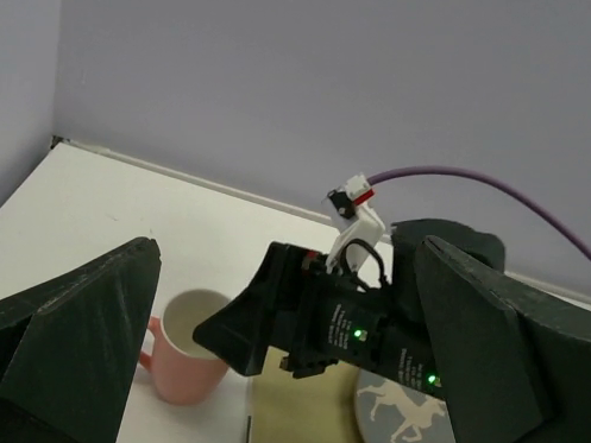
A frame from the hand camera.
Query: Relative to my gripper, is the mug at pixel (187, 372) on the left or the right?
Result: left
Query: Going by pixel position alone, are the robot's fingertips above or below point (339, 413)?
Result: above
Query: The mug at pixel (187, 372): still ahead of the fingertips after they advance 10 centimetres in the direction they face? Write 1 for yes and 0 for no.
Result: 0
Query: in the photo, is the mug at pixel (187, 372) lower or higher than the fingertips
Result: lower
